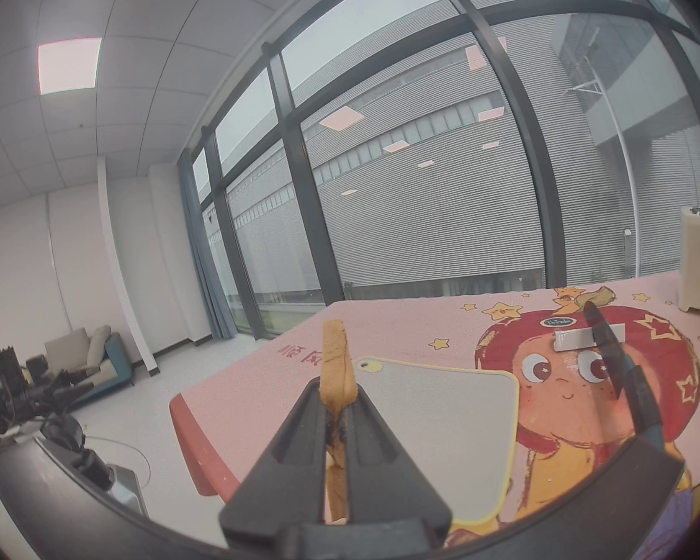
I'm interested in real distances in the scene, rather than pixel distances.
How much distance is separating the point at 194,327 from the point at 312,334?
3.147 meters

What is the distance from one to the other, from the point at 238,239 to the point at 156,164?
2022 millimetres

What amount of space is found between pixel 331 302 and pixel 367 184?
0.910 metres

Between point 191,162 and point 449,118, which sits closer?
point 449,118

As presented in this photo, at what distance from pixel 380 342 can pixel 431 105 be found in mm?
1312

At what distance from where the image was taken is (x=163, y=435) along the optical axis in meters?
1.050

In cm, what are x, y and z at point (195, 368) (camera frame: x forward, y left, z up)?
(210.2, 178.8, -105.8)

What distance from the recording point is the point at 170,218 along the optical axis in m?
2.524

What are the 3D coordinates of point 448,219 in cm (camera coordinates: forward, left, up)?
(117.0, -56.8, 33.8)

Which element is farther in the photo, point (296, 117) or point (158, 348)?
point (158, 348)

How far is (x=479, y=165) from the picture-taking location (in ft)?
3.207

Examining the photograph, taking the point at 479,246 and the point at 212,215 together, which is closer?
the point at 479,246

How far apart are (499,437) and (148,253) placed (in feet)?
12.910

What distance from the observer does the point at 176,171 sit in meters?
2.551

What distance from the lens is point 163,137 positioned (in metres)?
1.871

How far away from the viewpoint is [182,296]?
104.11 inches

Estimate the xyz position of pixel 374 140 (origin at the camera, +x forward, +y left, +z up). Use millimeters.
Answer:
(1254, -167, 904)

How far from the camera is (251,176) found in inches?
78.55

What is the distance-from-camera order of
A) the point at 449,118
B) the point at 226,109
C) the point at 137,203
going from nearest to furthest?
the point at 449,118
the point at 226,109
the point at 137,203

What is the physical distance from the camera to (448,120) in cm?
97.7

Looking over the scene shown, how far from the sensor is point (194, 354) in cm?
249.9

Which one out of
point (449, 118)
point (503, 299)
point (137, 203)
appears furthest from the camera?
point (137, 203)

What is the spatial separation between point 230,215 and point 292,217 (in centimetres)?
114.4
